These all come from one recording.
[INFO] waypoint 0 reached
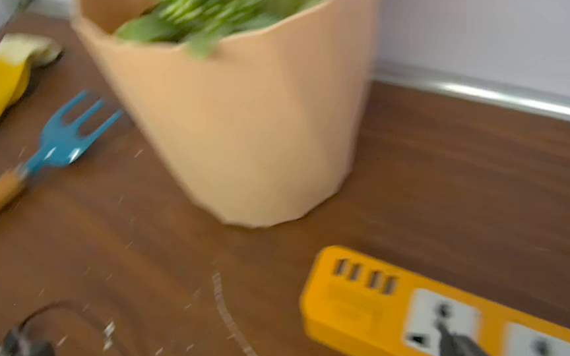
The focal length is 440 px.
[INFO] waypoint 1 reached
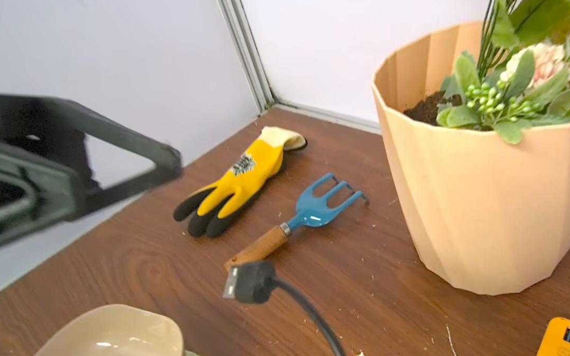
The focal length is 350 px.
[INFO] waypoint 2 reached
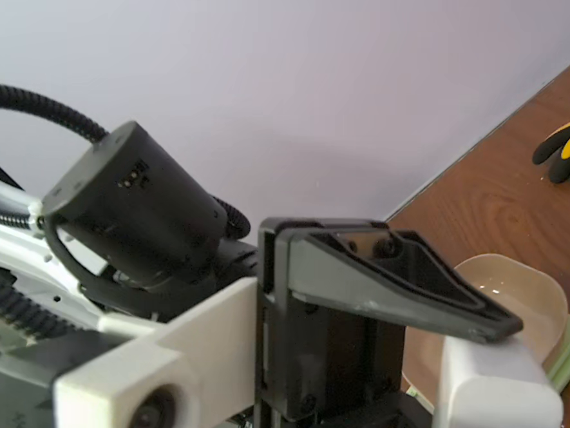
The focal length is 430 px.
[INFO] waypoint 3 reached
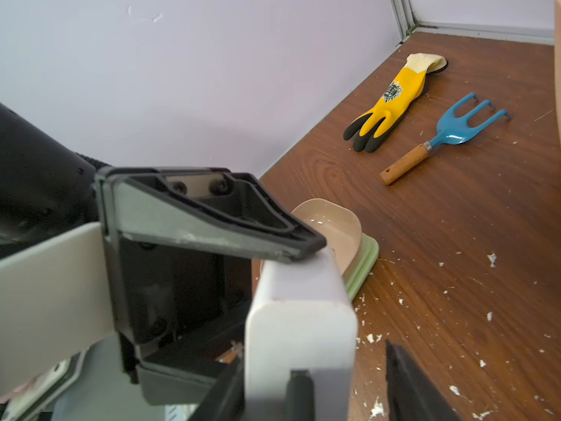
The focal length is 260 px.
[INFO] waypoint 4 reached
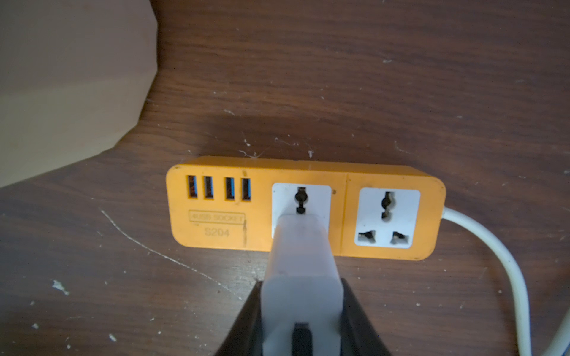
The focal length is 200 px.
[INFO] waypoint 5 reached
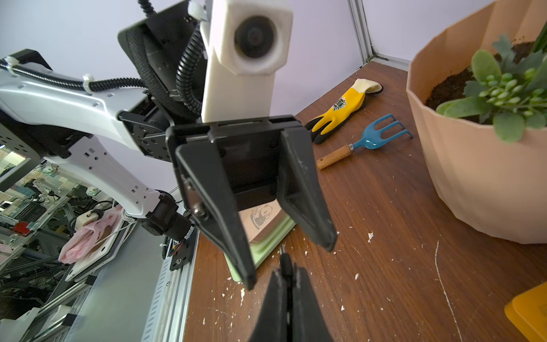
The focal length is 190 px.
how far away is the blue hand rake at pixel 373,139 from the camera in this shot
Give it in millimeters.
396 mm

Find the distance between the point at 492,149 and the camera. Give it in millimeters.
139 mm

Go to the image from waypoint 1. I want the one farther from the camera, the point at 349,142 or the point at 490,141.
the point at 349,142

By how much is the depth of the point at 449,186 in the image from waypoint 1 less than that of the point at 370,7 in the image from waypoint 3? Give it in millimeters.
377 mm

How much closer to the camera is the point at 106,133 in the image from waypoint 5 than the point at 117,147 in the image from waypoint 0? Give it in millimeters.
209 mm

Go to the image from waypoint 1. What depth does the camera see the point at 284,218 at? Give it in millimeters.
502 mm

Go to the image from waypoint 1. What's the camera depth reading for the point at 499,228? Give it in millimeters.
237 mm

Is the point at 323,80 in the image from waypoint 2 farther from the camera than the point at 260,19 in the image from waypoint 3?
yep

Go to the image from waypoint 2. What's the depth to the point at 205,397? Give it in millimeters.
157 mm

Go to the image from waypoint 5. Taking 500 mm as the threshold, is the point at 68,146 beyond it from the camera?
nope

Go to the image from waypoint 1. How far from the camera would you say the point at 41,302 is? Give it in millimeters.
534 mm

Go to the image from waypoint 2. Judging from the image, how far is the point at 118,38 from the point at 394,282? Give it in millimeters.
596 mm

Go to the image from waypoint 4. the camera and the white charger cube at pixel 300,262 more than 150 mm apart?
nope

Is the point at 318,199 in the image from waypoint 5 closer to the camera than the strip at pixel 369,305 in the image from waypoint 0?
yep

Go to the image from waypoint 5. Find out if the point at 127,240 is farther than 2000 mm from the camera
nope

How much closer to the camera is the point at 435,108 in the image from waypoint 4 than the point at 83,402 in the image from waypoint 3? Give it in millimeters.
496 mm

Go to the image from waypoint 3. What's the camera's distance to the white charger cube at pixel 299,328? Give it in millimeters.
64 mm

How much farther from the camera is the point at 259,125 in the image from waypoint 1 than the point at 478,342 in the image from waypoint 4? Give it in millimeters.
592 mm

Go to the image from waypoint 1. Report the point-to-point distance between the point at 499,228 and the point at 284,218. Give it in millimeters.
308 mm

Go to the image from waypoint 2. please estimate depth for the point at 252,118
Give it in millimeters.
684 mm

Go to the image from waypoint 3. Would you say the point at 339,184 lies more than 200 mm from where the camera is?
yep

